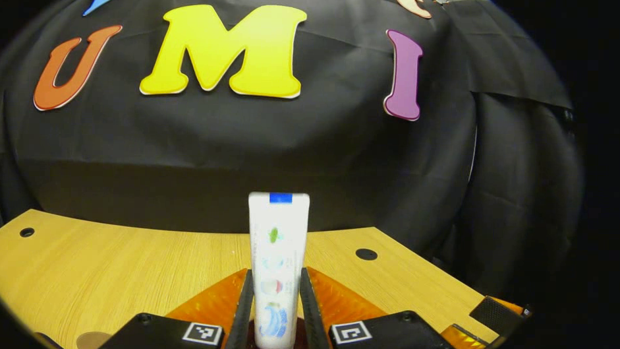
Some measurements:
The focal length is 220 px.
Next, the distance between the wooden desktop located at (124,266) and the white toothpaste tube located at (277,254). A rough figure will do.
31 cm
Can you measure the spot at (215,71) to the spot at (313,143)? A rough figure will do.
27 cm
depth from camera for the wooden desktop located at (124,266)
A rough figure will do.
21 cm
distance camera the white toothpaste tube located at (277,254)
A rough figure will do.
12 cm
